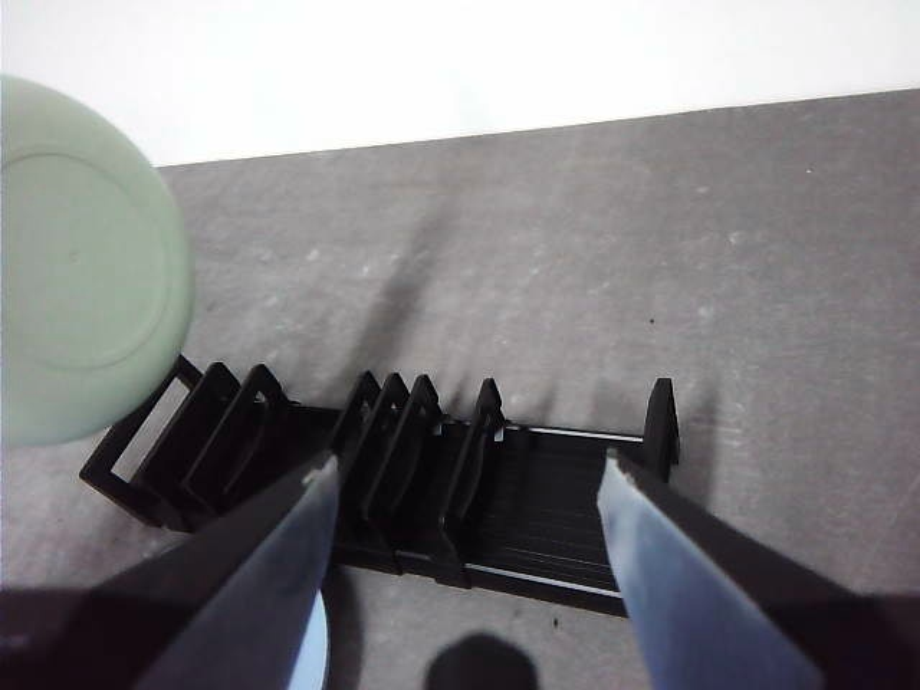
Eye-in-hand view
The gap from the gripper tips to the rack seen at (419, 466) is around 329 mm.
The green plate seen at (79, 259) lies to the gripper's left.
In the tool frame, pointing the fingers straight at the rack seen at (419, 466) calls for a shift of 36 mm left and 173 mm down.
